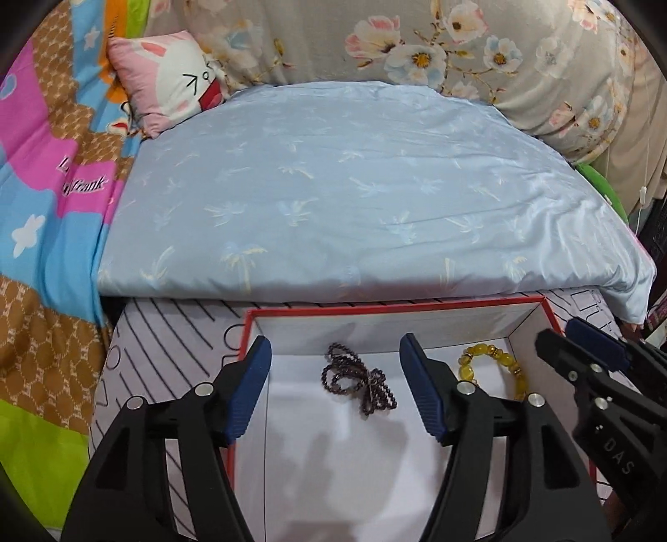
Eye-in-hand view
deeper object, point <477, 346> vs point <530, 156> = point <530, 156>
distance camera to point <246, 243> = 22.3 centimetres
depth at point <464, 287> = 20.8 centimetres
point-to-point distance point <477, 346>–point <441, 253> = 9.2 centimetres
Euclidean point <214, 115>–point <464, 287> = 67.4 centimetres
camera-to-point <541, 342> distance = 10.8 centimetres
